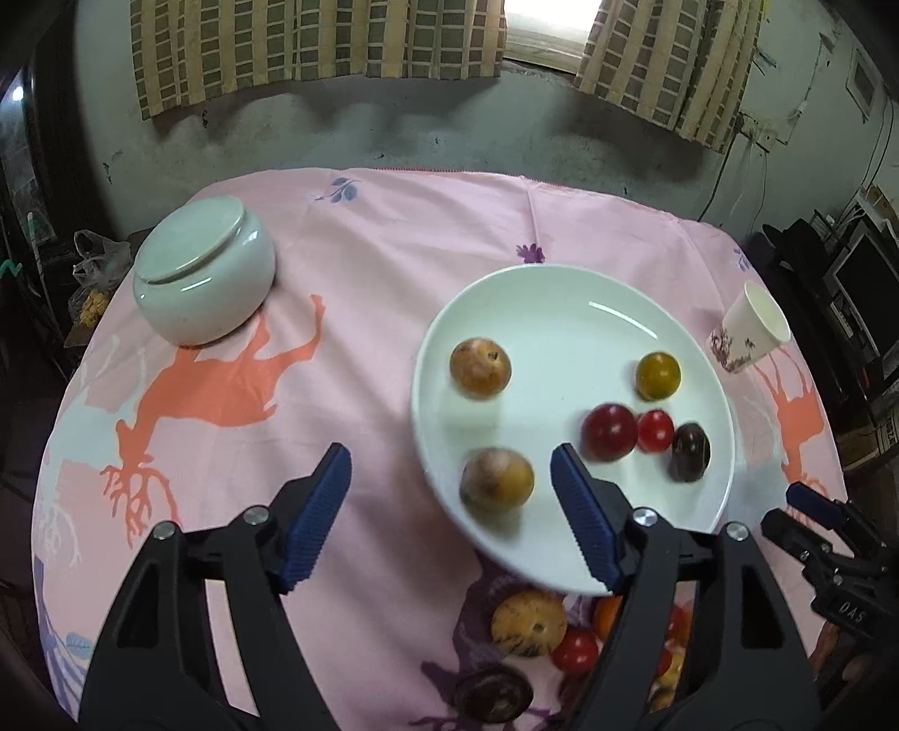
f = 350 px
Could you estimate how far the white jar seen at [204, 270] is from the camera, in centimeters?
19.9
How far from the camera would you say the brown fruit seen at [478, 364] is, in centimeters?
21.4
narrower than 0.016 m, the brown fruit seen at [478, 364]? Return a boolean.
false
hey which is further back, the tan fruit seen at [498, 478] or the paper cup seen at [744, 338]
paper cup
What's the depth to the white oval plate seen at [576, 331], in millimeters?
276
